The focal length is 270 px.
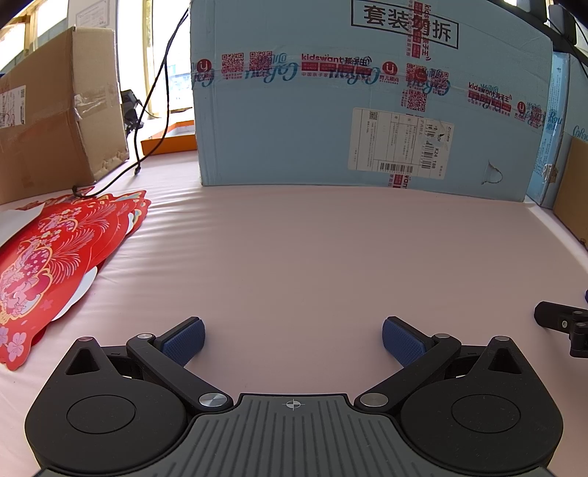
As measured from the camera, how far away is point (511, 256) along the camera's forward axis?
8.36 inches

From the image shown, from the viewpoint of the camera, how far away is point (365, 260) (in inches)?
8.10

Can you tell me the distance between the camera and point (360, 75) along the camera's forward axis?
9.47 inches

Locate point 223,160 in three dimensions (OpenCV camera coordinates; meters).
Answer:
(-0.083, -0.108, 0.298)

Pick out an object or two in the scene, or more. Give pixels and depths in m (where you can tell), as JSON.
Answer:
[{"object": "red shopping bag", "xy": [55, 264]}, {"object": "large blue carton", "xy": [368, 110], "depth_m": 0.265}, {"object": "pink desk", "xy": [294, 257], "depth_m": 0.209}]

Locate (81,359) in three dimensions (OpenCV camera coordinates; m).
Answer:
(-0.073, 0.036, 0.068)

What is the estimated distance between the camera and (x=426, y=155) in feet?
0.96

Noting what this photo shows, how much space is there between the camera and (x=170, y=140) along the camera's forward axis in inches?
17.50

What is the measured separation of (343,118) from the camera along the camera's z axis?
0.891 ft

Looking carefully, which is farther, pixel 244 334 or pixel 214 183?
pixel 214 183

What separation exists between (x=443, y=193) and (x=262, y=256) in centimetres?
25.8

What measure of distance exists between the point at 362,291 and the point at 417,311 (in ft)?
0.13

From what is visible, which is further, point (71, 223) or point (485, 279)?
point (71, 223)

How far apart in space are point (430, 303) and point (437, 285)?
0.85 inches

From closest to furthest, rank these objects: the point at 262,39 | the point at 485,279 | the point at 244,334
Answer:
the point at 244,334 → the point at 485,279 → the point at 262,39

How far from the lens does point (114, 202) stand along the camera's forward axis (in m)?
0.29

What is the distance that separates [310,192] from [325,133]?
69 mm

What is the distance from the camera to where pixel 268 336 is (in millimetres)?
151
